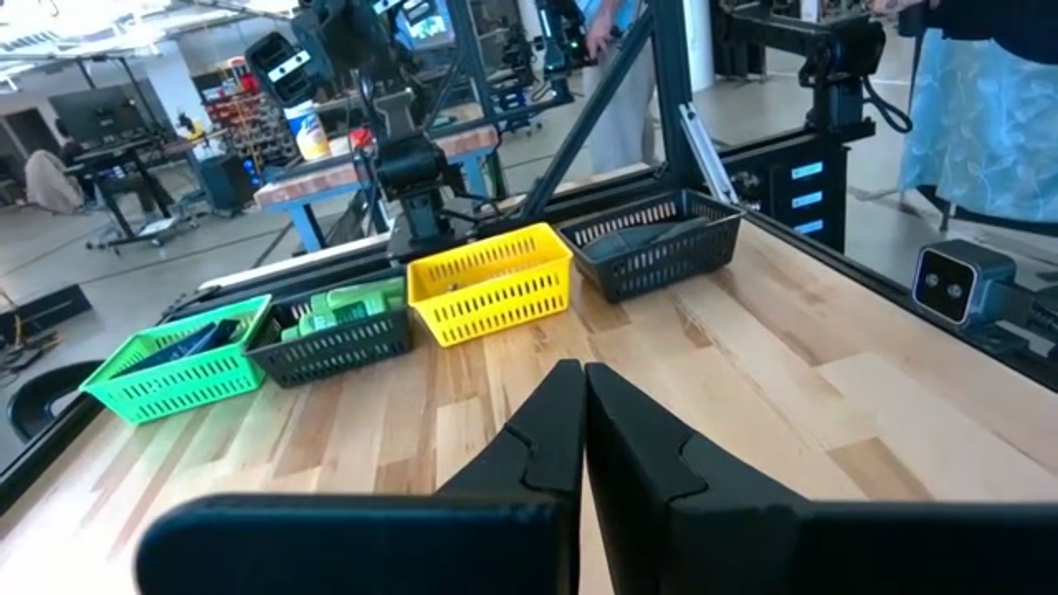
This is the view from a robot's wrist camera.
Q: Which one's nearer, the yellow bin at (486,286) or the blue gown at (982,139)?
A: the yellow bin
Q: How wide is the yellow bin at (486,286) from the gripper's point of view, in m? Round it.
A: 0.14 m
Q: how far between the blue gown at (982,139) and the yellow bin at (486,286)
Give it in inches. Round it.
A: 90 in
